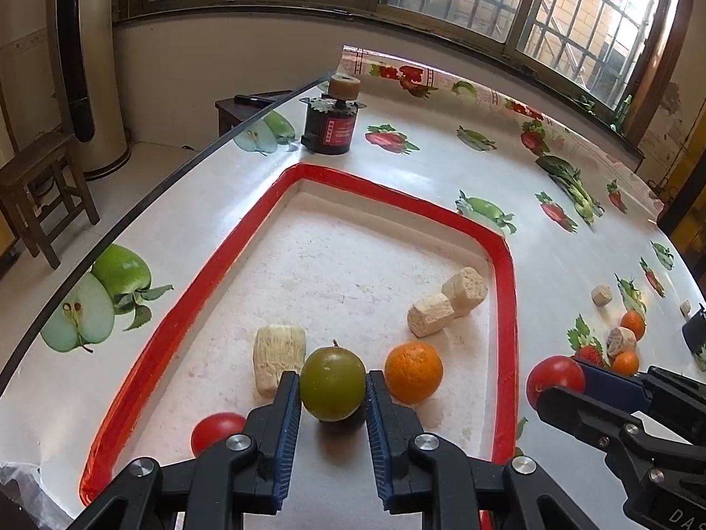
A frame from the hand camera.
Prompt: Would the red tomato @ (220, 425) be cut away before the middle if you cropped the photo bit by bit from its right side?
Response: no

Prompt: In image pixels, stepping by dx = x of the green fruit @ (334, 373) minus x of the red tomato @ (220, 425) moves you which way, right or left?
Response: right

